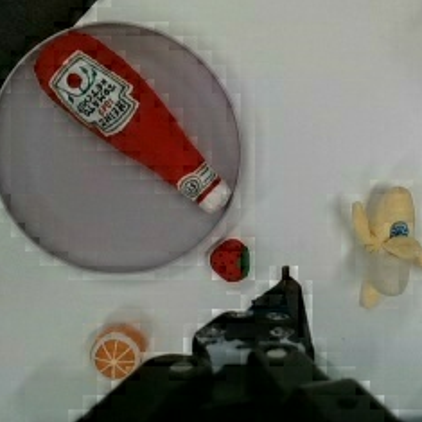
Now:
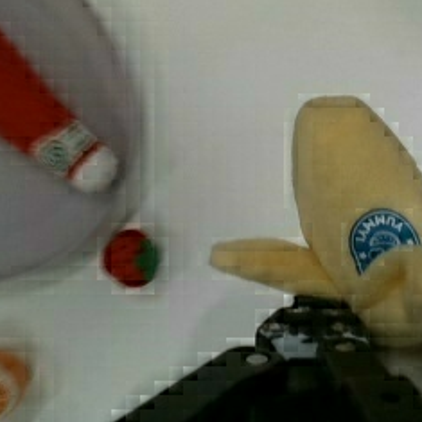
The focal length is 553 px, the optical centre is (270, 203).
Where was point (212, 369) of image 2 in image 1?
on the gripper
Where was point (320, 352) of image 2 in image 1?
on the gripper
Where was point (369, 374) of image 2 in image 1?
on the gripper
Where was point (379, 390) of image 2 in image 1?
on the gripper
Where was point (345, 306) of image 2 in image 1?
on the gripper
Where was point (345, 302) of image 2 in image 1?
on the gripper
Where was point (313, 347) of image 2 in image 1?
on the gripper
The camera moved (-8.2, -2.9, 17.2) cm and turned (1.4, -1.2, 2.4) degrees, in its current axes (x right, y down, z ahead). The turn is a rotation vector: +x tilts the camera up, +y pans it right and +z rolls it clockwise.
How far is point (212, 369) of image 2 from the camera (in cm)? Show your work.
Match in image 1: it moves with the camera, so can't triangulate
Estimated depth ≈ 10.5 cm
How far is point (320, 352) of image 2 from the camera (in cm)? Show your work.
Match in image 1: it moves with the camera, so can't triangulate
Estimated depth ≈ 11.2 cm
